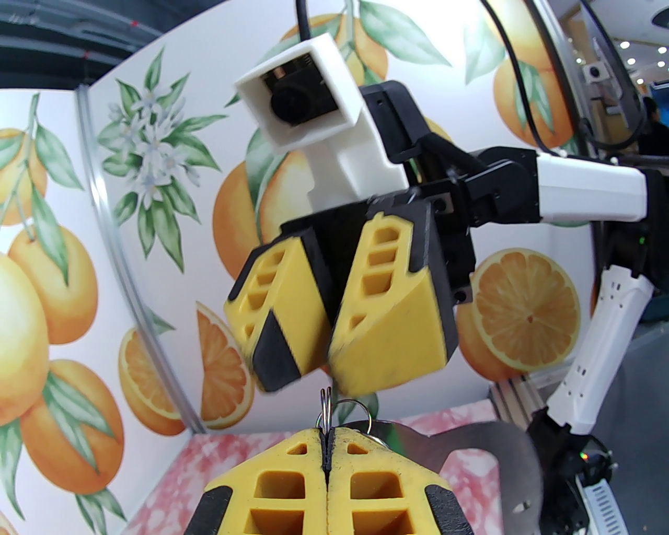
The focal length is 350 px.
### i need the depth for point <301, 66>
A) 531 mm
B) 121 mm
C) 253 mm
B

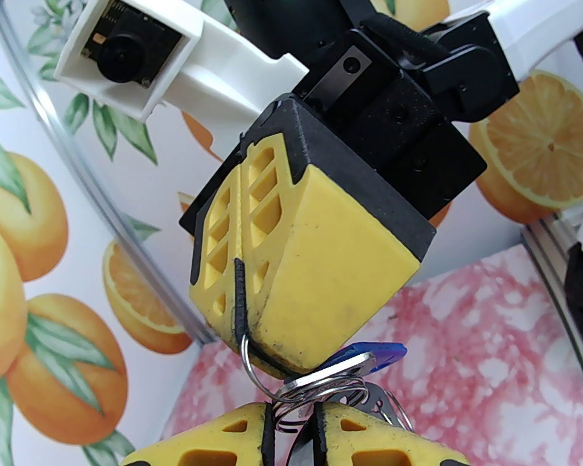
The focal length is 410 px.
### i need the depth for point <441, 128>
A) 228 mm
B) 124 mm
B

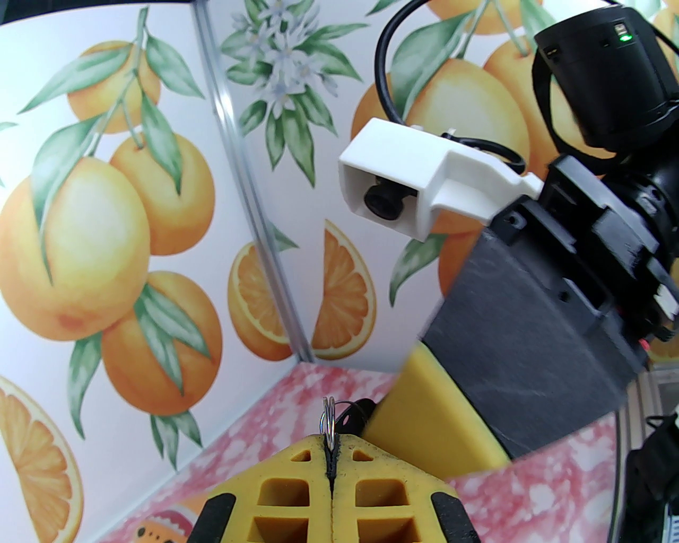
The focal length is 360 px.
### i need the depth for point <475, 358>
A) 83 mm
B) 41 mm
A

